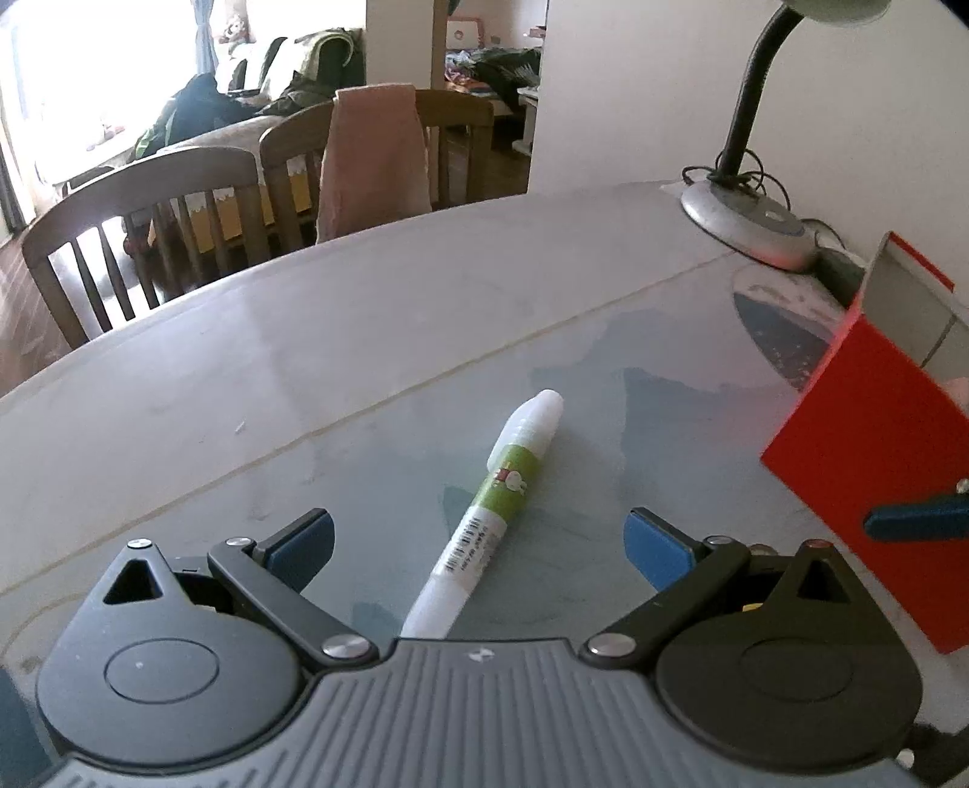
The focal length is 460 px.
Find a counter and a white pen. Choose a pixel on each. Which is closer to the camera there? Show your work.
Counter: pixel (340, 363), depth ≈ 25.0 cm
White pen: pixel (492, 513), depth ≈ 17.8 cm
Comparison: 17.8 < 25.0
Closer: white pen
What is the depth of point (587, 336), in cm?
27.8
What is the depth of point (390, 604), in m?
0.17
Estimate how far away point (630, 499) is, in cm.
20.3
